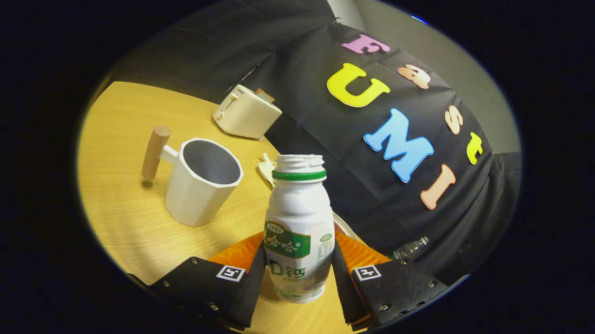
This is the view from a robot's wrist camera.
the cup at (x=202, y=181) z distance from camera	8.7 cm
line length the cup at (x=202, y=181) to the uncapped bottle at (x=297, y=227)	7.1 cm
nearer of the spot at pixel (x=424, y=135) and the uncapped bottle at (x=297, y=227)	The uncapped bottle at (x=297, y=227)
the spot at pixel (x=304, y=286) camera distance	9.3 cm
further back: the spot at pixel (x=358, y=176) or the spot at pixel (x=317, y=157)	The spot at pixel (x=358, y=176)
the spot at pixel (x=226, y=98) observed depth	35.1 cm
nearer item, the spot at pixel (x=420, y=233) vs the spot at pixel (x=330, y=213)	The spot at pixel (x=330, y=213)
